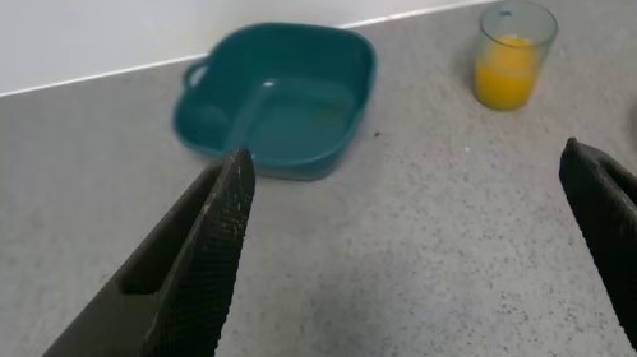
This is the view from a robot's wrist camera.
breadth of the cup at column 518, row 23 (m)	0.072
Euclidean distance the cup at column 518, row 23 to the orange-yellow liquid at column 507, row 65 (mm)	68
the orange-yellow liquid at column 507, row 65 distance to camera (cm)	46.1
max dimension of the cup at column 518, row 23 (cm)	12.8
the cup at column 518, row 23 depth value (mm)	489
